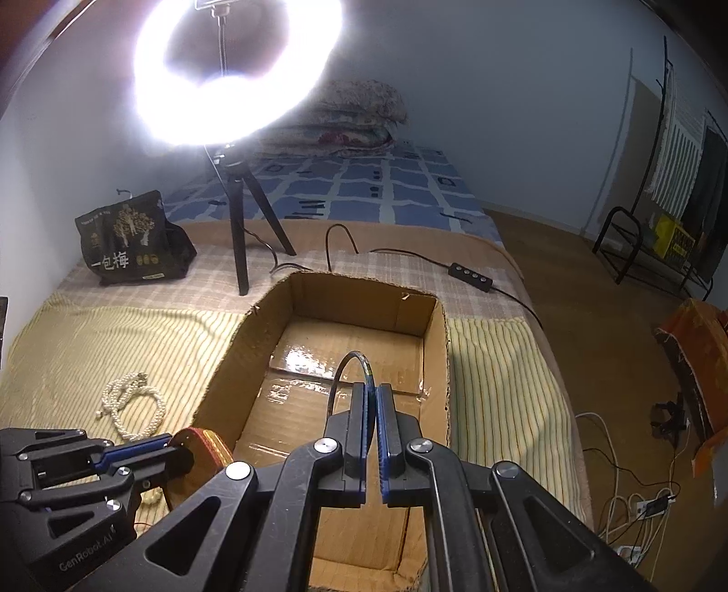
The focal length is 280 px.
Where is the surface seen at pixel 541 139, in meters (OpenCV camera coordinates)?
(1.009, -1.020, 1.134)

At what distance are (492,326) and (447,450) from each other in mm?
288

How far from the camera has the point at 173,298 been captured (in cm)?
34.0

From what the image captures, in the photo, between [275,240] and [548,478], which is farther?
[275,240]

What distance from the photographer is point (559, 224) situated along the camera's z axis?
4.882ft

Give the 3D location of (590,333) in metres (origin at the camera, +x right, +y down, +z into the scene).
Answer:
(0.893, 0.067, 0.849)

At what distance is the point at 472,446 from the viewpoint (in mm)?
222

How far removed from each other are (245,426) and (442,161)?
3.977ft

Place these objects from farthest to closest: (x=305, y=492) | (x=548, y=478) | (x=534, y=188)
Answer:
1. (x=534, y=188)
2. (x=548, y=478)
3. (x=305, y=492)

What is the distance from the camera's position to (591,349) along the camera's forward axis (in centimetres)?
79.5

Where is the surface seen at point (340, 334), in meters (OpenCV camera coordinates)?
(-0.028, 0.020, 0.303)

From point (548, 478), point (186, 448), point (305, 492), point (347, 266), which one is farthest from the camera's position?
point (347, 266)

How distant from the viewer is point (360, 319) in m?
0.309

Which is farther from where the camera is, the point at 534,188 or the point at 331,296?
the point at 534,188

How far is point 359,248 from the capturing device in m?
0.445

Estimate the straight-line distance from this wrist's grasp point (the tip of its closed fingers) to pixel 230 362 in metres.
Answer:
0.141

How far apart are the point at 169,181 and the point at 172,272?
0.640 m

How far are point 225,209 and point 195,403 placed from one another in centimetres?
50.2

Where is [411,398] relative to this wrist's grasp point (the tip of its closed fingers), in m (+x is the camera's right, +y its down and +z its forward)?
(0.042, 0.041, 0.126)

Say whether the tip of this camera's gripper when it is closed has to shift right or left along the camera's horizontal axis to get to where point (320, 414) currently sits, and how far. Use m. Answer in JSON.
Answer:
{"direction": "left", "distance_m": 0.042}

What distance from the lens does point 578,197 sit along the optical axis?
1321mm

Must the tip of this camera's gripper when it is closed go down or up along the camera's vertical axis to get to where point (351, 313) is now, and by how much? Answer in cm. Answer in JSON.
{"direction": "up", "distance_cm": 3.9}

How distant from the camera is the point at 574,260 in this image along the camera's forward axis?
48.45 inches

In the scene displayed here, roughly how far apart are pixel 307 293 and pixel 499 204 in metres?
1.636

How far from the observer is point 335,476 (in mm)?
70

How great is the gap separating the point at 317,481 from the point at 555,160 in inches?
74.62

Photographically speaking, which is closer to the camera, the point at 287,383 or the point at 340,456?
the point at 340,456
